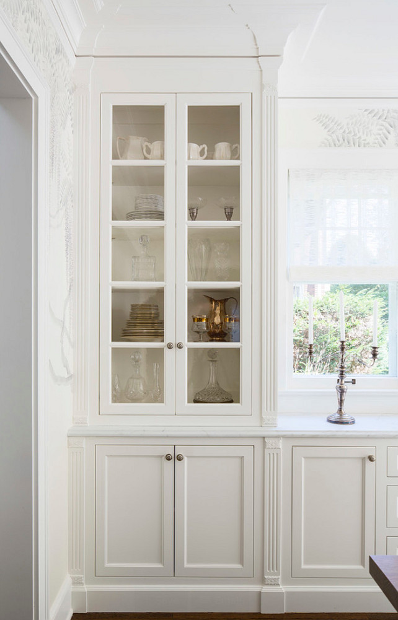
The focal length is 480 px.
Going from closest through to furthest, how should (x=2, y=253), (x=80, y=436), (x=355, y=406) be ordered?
1. (x=2, y=253)
2. (x=80, y=436)
3. (x=355, y=406)

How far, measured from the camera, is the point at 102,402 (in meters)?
2.19

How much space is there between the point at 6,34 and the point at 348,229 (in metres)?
1.96

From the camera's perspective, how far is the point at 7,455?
1695mm

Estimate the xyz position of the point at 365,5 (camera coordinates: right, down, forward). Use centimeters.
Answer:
(70, -127, 199)

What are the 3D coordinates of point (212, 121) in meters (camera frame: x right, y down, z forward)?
(0.06, -0.88, 2.21)

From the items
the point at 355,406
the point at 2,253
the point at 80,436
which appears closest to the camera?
the point at 2,253

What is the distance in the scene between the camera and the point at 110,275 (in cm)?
219

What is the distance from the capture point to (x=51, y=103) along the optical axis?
1.85 metres

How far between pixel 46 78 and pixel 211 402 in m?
1.50

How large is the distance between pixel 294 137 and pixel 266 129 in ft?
1.93

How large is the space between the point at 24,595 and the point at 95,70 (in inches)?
85.9

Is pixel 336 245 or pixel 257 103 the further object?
pixel 336 245

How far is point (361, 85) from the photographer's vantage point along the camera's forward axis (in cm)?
262

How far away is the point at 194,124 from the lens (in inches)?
86.9

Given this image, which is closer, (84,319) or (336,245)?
(84,319)

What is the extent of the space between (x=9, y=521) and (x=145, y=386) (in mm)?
776

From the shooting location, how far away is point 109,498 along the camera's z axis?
217 cm

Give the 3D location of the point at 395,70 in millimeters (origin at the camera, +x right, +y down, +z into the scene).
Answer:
(1034, -1264, 2504)

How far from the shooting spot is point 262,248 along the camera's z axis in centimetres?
218

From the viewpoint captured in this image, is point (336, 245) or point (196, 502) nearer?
point (196, 502)

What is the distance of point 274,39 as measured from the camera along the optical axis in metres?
2.12

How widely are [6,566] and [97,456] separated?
1.86ft
